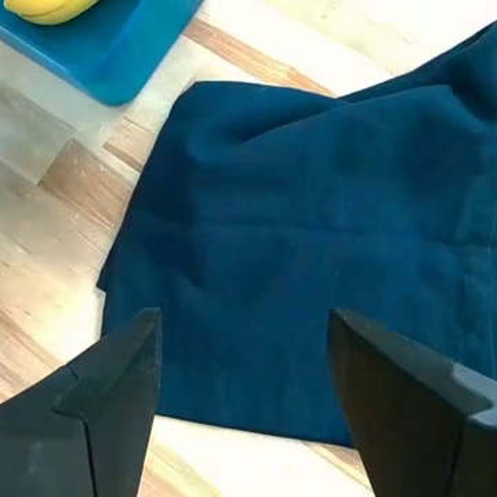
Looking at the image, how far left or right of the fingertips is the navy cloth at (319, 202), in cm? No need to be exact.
5 cm to the right.
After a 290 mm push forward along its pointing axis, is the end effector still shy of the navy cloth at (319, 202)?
No.
